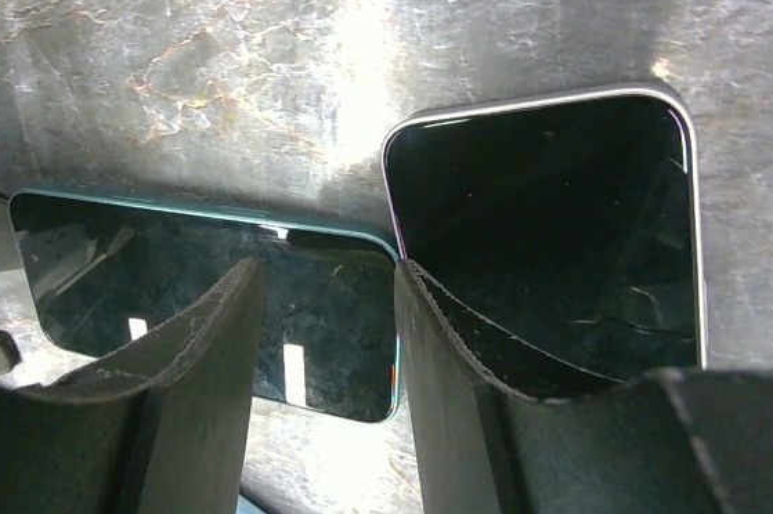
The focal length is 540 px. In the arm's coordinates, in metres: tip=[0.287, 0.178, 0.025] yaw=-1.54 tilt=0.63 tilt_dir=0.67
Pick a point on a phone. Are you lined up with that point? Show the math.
Phone: at (112, 264)
Going straight down, the gripper lands at: (343, 256)
Error right in the picture ≈ -0.089 m
Error up in the picture ≈ -0.019 m
Picture right, in the arm's axes = (cos(yaw), sin(yaw)) = (cos(-1.54), sin(-1.54)) = (0.031, -1.000)
Picture up, in the arm's axes = (-sin(yaw), cos(yaw)) = (1.000, 0.031)
Move = error right × picture right + error up × picture up = -0.089 × (0.031, -1.000) + (-0.019) × (1.000, 0.031) = (-0.022, 0.088) m
Target = tip + move = (0.287, 0.178) + (-0.022, 0.088) = (0.265, 0.266) m
Distance to move = √((-0.022)² + 0.088²) = 0.091 m
Lined up (within 0.02 m)? 0.091 ≥ 0.02, so no
